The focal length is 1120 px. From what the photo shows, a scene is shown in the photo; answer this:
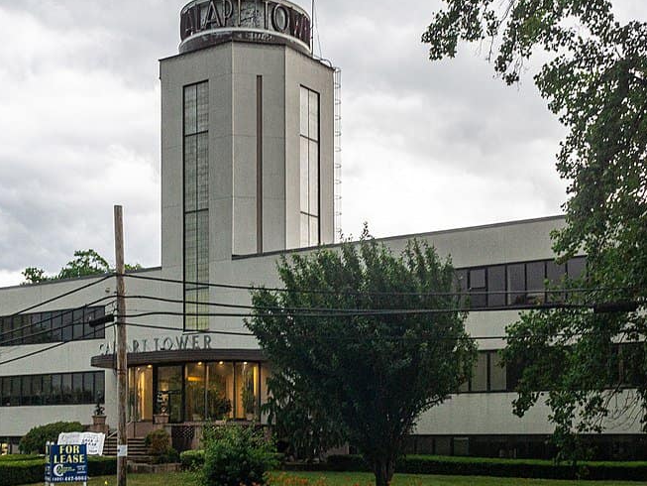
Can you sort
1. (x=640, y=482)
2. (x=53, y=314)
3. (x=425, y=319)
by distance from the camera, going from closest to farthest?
(x=425, y=319) < (x=640, y=482) < (x=53, y=314)

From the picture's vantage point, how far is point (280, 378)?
31587 millimetres

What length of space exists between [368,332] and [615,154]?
791cm

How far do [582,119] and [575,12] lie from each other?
208cm

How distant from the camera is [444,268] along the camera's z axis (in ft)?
92.6

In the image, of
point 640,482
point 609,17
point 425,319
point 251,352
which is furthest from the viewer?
point 251,352

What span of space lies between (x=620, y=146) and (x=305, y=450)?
1927cm

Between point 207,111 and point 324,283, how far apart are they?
25093 millimetres

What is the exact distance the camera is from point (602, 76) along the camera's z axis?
69.0 feet

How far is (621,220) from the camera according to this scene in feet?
71.0

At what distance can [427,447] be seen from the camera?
43299 millimetres

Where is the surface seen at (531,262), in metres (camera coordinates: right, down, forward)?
(7.53, 0.70, 40.08)

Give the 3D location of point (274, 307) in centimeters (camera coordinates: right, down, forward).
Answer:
(-120, 162, 2800)

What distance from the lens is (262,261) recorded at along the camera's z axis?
48.7 m

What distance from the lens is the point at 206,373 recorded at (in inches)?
1909

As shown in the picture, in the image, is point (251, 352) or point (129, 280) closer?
point (251, 352)

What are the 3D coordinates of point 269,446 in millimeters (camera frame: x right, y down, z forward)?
(-1341, 5139, 28378)

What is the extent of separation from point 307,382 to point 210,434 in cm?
340

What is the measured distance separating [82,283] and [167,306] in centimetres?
534

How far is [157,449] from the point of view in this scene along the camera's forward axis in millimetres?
43697

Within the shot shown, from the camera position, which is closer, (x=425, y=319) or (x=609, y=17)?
(x=609, y=17)

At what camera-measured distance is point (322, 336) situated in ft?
87.4
